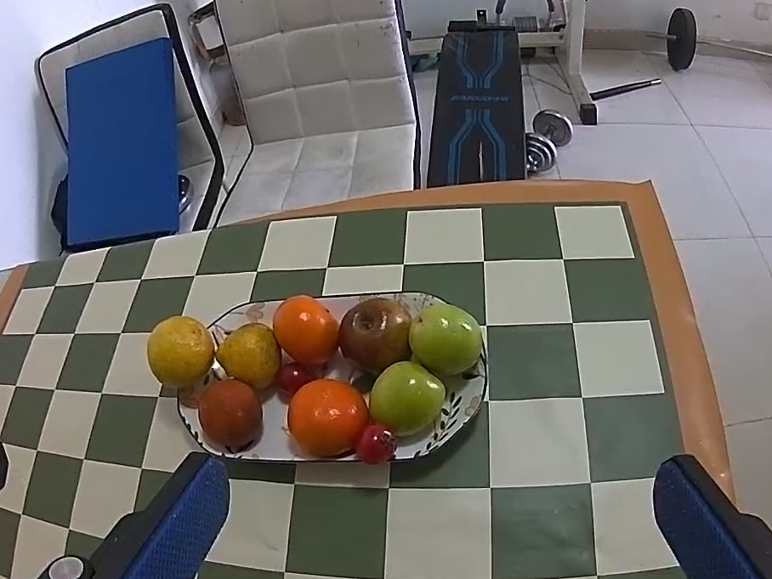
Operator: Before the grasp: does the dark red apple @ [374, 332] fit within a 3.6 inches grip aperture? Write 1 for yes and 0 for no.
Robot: 1
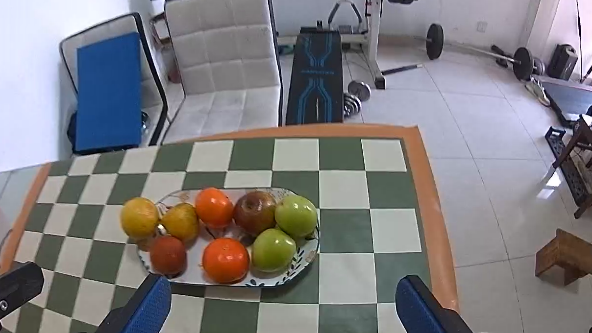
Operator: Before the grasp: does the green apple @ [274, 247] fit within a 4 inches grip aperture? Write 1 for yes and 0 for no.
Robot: 1
